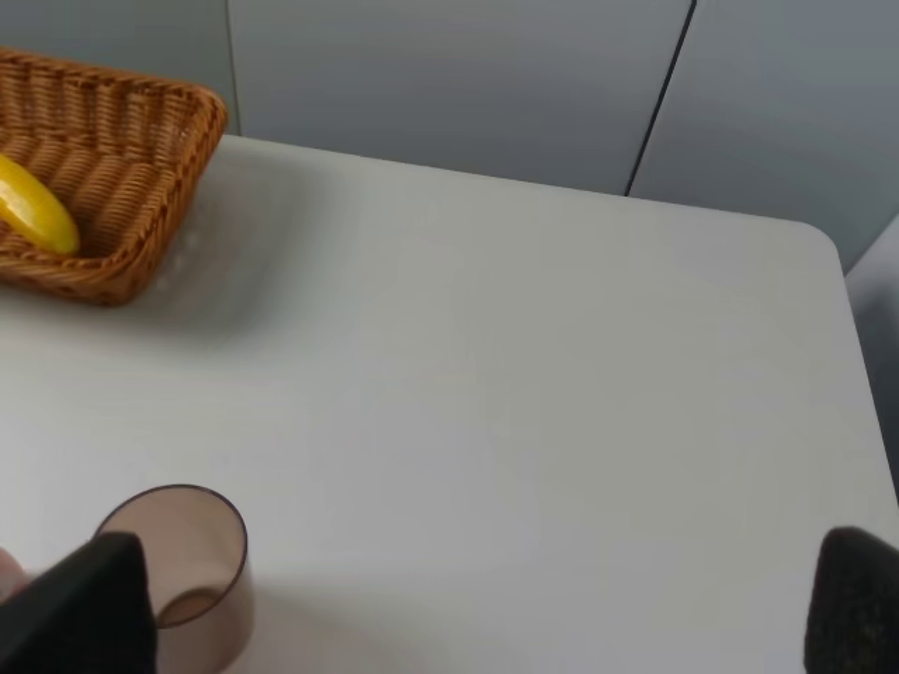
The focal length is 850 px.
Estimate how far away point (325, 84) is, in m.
0.776
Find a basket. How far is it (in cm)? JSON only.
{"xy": [120, 143], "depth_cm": 64.4}
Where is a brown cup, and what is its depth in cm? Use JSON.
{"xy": [188, 527], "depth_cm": 42.6}
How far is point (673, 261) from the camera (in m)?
0.660
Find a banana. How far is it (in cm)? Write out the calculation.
Position in the image: (33, 211)
Edge pixels: (15, 230), (48, 190)
Apparent size = √((48 − 15)² + (230 − 190)²) = 52 px
Real size ≈ 3.3 cm
Depth = focal length × real size ÷ apparent size = 850 × 3.3 ÷ 52 = 53.9 cm
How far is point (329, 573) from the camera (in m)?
0.479
